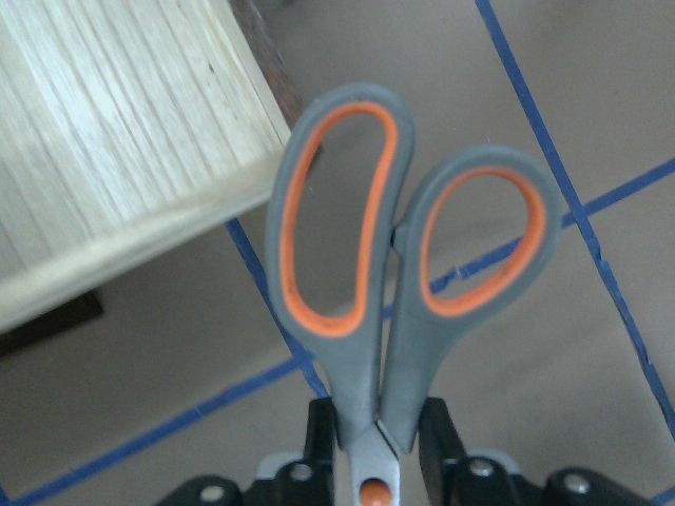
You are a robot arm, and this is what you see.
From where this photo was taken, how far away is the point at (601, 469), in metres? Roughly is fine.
0.39 m
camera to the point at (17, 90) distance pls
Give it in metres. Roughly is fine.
0.23 m
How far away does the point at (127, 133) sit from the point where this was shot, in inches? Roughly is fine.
9 in
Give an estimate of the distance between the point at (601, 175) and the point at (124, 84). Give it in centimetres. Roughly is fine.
34 cm
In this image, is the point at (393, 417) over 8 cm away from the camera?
Yes
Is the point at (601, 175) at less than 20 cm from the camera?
No
